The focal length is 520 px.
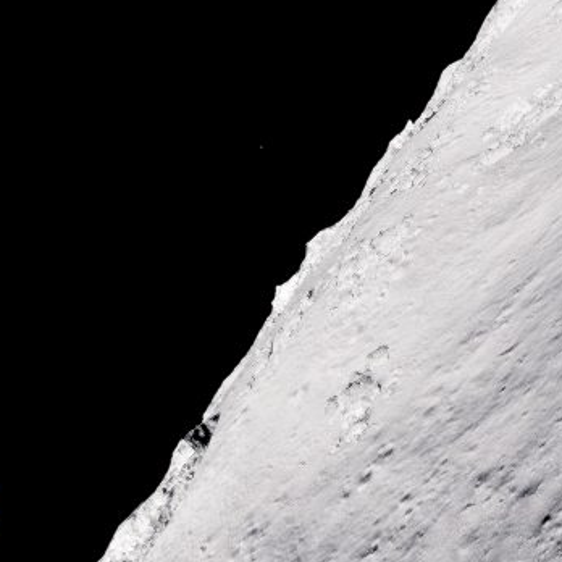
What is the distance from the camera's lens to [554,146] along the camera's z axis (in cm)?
2463

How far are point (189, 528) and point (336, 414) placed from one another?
13653 mm

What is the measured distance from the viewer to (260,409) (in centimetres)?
3542

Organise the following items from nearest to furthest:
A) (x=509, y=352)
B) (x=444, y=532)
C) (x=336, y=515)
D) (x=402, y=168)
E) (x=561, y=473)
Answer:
1. (x=561, y=473)
2. (x=444, y=532)
3. (x=509, y=352)
4. (x=336, y=515)
5. (x=402, y=168)

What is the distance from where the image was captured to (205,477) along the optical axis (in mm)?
36991

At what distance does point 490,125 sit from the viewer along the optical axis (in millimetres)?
34908

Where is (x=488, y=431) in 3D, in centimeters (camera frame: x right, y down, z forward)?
(552, 394, 1338)

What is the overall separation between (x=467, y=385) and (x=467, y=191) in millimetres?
16361

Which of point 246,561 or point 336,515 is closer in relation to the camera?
point 336,515

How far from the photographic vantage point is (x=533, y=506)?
985 cm

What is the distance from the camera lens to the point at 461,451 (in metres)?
14.0

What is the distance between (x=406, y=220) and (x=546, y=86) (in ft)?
43.7

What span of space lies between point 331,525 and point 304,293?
28.0 meters

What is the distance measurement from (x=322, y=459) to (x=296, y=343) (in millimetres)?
14395

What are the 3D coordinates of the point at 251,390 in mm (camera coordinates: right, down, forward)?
(-1840, 7843, 40179)

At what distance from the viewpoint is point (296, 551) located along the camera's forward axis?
19594 mm

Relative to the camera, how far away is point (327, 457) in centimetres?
2301

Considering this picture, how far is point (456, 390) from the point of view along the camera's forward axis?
674 inches

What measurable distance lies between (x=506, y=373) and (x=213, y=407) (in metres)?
37.8

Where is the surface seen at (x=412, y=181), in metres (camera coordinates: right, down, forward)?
(10.42, -7.83, 38.80)

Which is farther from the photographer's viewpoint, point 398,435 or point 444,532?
point 398,435

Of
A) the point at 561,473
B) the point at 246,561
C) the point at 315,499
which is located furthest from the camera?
the point at 246,561

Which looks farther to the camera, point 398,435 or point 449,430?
point 398,435
